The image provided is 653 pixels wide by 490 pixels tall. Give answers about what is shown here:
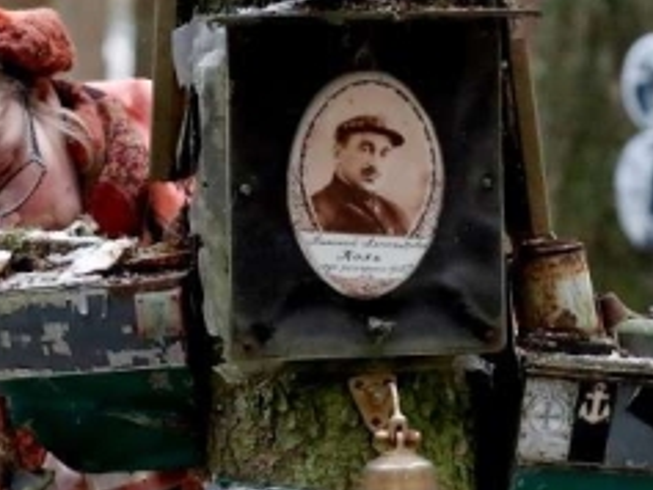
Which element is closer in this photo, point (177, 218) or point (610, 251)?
point (177, 218)

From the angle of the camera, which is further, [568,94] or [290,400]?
[568,94]

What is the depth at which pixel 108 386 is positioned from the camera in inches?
281

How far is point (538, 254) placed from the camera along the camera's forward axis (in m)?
7.15

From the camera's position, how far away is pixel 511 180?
23.5 feet

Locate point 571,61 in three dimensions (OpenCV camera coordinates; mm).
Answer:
(804, -601, 18866)

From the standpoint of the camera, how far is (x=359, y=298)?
6.79 m

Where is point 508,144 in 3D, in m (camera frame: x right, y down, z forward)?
(0.22, -0.12, 7.11)

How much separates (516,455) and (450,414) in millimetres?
111

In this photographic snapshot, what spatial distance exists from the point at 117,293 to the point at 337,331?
1.23 ft

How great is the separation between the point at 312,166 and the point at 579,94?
1220 centimetres

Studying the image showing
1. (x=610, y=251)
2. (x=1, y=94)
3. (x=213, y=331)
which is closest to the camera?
(x=213, y=331)

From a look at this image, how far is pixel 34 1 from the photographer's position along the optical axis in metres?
25.7

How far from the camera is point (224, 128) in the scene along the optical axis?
6734 mm

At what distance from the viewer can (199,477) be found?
24.7ft

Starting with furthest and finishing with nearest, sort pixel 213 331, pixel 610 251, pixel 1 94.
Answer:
pixel 610 251, pixel 1 94, pixel 213 331

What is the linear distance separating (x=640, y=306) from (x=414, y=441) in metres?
11.8

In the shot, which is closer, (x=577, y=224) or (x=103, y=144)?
(x=103, y=144)

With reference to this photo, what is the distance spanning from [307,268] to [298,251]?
22mm

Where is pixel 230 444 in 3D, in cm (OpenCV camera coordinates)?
(-12, 25, 715)

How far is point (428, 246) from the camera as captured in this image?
6.82 meters

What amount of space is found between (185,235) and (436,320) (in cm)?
55

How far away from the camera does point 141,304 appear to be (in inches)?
278
